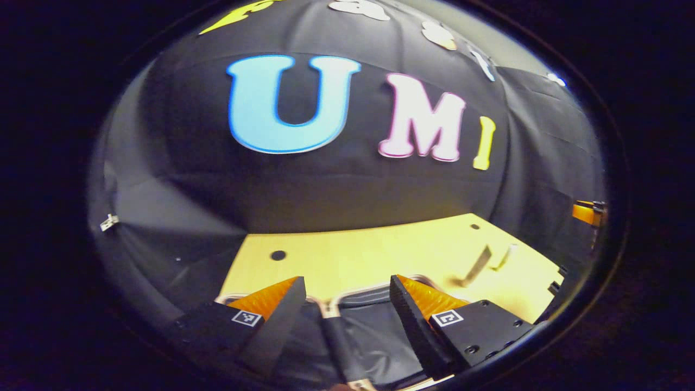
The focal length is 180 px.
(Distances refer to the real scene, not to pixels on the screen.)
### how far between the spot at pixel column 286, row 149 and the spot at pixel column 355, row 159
0.179 m

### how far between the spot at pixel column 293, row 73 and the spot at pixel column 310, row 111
0.126 m

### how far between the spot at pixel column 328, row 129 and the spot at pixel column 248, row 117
0.196 m

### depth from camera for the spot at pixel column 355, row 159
0.445 m

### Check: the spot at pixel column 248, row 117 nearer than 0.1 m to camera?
no

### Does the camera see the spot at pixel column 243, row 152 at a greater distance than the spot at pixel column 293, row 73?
yes

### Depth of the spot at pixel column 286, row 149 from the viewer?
0.380 m

